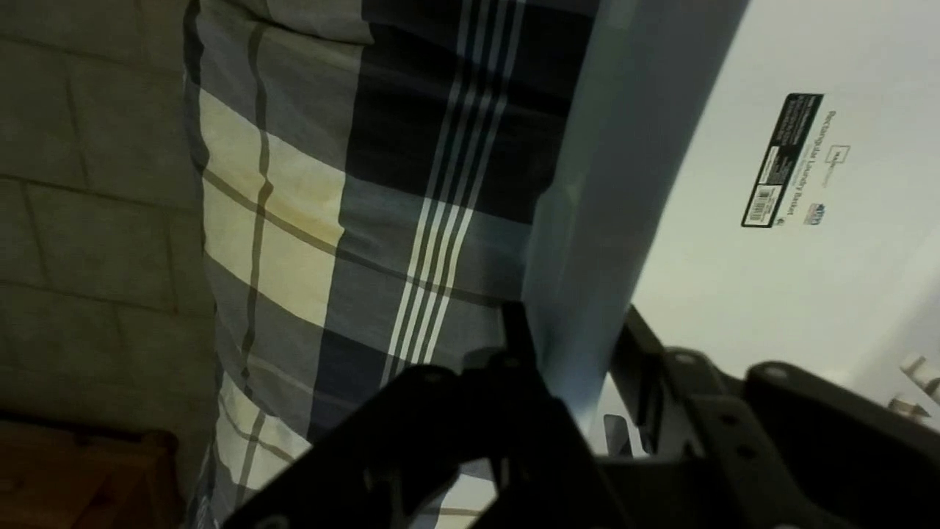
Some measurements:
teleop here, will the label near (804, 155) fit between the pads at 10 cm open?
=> Yep.
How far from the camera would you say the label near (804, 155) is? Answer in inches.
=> 14.6 in from the camera.
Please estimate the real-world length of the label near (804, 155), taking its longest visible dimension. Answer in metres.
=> It comes to about 0.094 m.
